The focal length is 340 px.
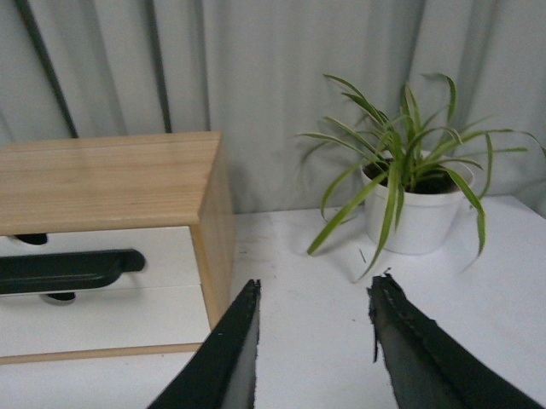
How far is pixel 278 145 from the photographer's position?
0.61 m

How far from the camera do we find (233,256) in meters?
0.58

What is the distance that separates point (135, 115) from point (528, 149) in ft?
2.21

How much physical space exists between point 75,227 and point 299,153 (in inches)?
15.74

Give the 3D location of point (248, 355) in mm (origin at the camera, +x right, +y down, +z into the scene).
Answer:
(-6, 35, 80)

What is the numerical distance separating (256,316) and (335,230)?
0.56m

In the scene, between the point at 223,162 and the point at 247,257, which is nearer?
the point at 223,162

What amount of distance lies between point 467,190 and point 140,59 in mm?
487

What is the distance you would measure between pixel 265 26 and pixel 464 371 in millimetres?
536

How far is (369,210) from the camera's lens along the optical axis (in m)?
0.58

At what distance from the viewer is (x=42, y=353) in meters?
0.42

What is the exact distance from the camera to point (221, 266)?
17.31 inches

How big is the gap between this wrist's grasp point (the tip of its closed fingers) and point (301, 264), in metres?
0.47

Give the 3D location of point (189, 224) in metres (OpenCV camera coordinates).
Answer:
(-0.080, 0.015, 0.326)

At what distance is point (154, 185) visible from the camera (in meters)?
0.38

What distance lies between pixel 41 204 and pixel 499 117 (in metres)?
0.69

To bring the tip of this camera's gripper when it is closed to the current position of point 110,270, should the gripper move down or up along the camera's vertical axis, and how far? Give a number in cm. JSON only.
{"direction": "down", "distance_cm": 3.7}

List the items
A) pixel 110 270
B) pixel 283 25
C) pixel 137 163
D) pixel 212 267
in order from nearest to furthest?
1. pixel 110 270
2. pixel 212 267
3. pixel 137 163
4. pixel 283 25

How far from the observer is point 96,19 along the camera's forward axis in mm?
476

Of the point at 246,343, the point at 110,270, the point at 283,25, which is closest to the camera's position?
the point at 246,343

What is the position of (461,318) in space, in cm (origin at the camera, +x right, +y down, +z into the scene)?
(25.6, 14.9, 45.7)

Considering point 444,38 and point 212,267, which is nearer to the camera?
point 212,267

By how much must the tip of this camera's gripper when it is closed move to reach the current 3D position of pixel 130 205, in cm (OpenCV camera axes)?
(-15.2, -2.6, 24.2)

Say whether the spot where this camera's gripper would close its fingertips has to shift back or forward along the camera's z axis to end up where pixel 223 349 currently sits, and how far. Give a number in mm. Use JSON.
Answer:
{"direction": "back", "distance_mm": 30}

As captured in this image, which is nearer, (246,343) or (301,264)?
(246,343)

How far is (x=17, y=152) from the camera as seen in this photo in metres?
0.50

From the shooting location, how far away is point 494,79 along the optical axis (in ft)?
1.78
